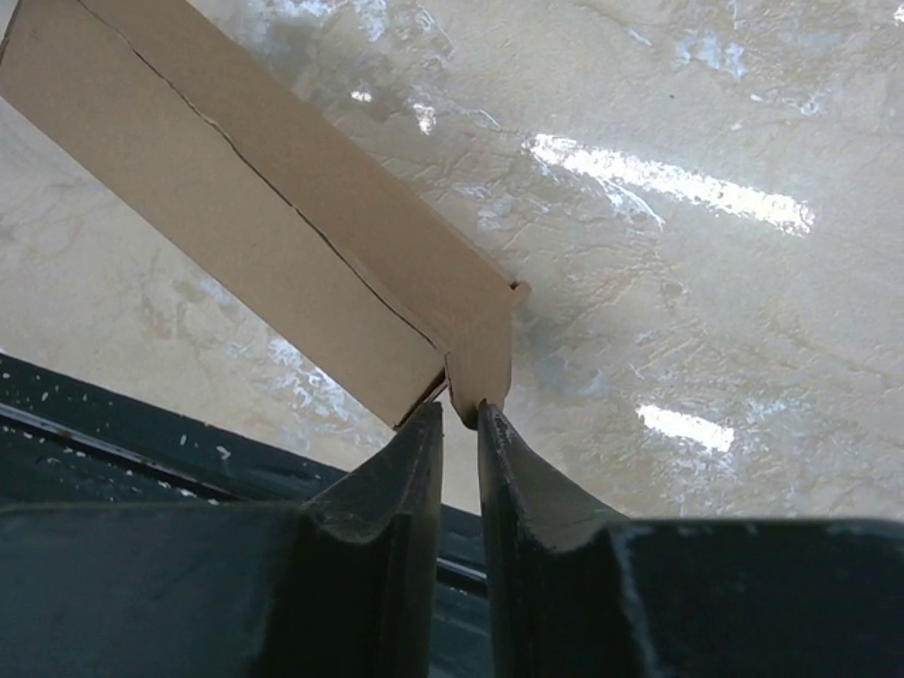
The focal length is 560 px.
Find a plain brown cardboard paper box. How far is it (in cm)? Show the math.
Pixel: (233, 168)
Edges: (204, 267), (327, 123)
Apparent size = √((327 - 204)² + (267 - 123)²) = 189 px
Real size ≈ 6.0 cm
Depth = focal length · real size / apparent size = 560 · 6.0 / 189 = 17.8 cm
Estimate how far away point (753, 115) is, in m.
0.223
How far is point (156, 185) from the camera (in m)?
0.174
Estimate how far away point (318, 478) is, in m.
0.289
